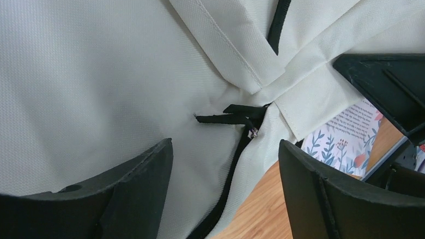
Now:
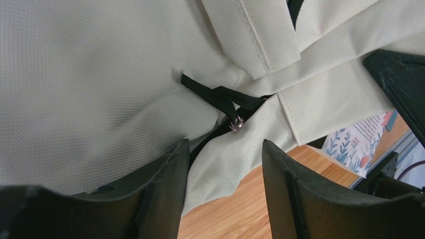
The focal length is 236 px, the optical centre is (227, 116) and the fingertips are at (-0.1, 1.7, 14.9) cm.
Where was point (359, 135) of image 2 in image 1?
[346, 136]
